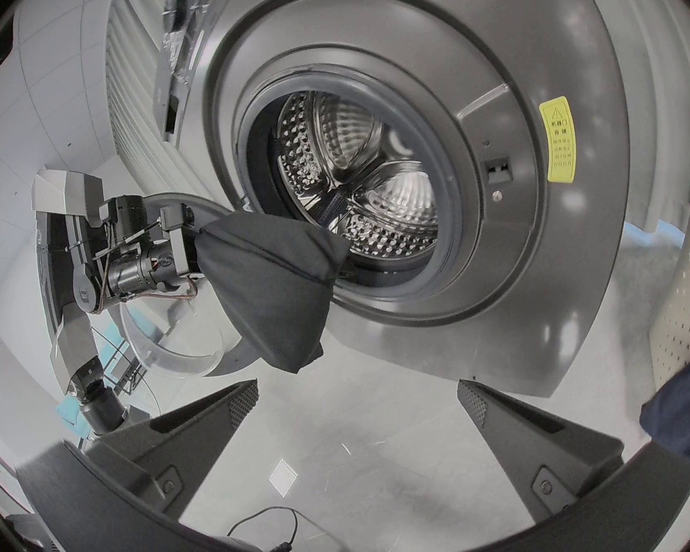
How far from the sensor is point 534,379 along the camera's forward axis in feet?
0.864

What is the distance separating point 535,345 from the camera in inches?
8.33

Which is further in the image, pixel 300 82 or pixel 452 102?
pixel 300 82

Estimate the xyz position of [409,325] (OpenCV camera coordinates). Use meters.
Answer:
(0.108, 0.084, 0.347)

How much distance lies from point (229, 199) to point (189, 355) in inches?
15.27

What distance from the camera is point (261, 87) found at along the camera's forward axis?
0.547 feet

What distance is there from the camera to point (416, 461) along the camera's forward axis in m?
0.351

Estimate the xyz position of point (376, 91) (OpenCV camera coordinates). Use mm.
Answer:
(22, -136, 127)

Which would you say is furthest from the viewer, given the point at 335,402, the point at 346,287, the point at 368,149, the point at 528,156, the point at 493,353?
the point at 335,402

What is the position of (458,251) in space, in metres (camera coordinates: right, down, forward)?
(0.113, -0.024, 0.196)

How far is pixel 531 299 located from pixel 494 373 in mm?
223

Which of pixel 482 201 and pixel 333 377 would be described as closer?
pixel 482 201

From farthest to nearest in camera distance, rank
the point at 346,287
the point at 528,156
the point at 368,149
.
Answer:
the point at 368,149 → the point at 346,287 → the point at 528,156

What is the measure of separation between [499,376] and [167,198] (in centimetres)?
67.8

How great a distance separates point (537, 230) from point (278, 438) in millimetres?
777

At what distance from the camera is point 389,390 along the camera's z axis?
515 mm

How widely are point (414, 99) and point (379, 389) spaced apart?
0.596 meters

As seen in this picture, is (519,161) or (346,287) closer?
(519,161)

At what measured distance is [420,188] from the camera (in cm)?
46.4

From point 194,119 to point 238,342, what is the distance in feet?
1.489

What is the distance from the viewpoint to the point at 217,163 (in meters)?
0.309

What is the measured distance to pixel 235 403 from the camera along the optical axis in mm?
77

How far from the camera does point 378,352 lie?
1.830 ft
